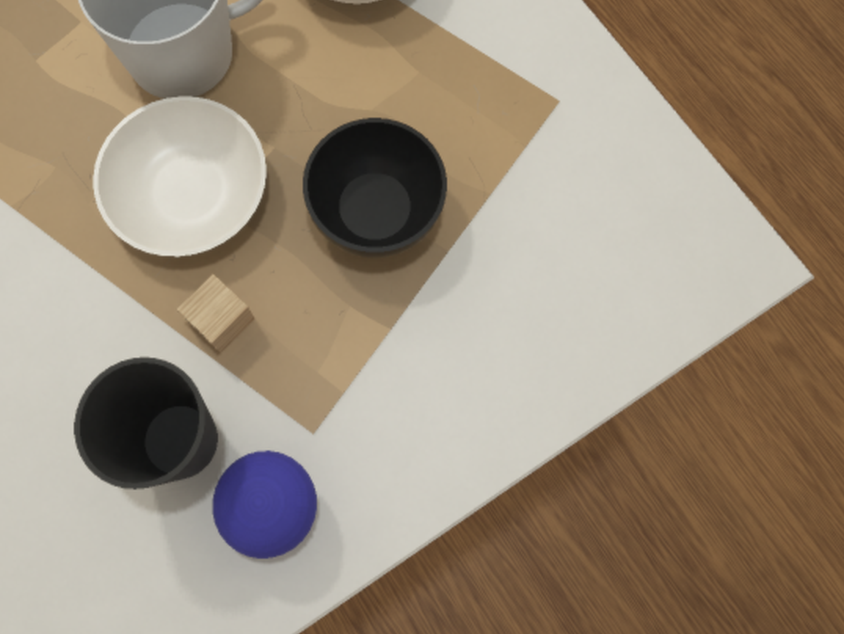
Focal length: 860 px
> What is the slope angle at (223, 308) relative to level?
~0 deg
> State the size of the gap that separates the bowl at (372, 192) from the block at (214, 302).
~6 centimetres
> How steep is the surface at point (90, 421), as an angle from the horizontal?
~84 deg
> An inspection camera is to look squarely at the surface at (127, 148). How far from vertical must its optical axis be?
~50 deg
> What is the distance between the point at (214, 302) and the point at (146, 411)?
~8 centimetres
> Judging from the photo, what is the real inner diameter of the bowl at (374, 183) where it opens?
~9 centimetres
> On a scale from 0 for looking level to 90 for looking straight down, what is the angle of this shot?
~76 deg
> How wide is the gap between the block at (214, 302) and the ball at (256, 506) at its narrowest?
~7 centimetres
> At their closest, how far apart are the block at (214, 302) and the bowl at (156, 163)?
~2 centimetres
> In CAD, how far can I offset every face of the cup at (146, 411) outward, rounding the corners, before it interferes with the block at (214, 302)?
~3 centimetres
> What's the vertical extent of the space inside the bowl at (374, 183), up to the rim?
~4 centimetres
